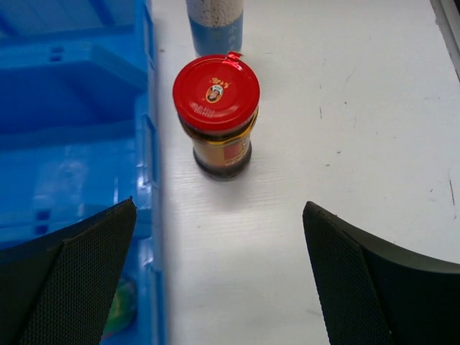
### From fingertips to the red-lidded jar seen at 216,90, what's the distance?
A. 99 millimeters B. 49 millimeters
A

